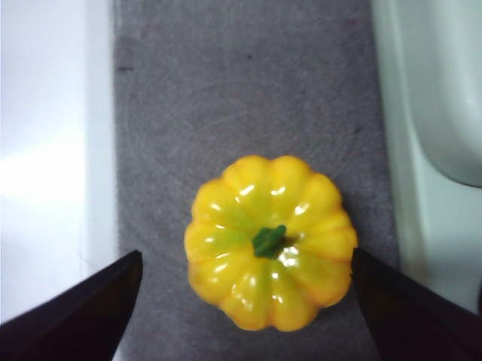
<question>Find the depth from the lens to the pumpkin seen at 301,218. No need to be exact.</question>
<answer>0.14 m</answer>
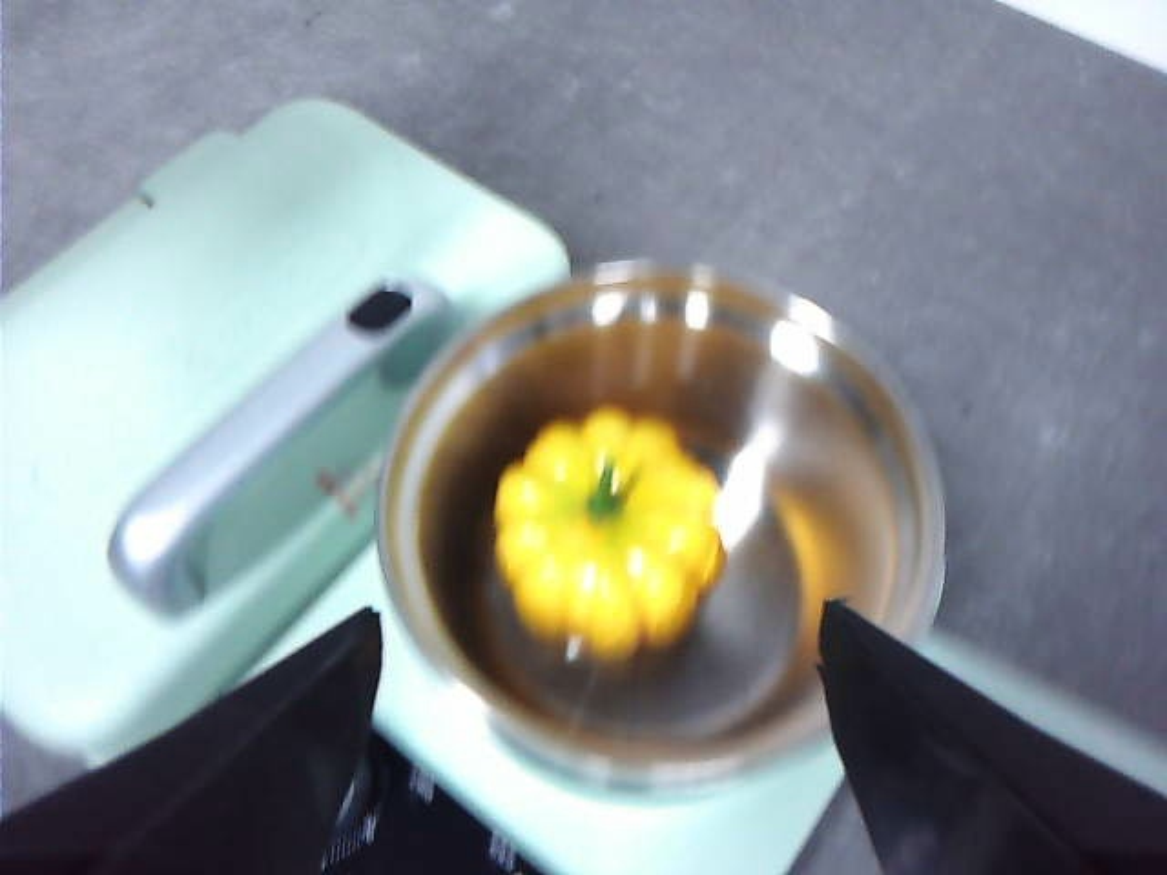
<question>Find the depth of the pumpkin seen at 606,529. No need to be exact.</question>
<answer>0.26 m</answer>
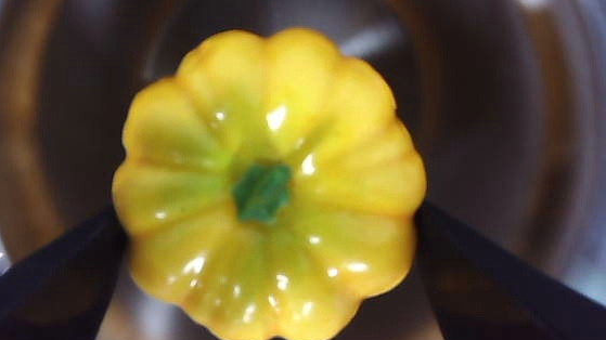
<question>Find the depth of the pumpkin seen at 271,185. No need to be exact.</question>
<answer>0.10 m</answer>
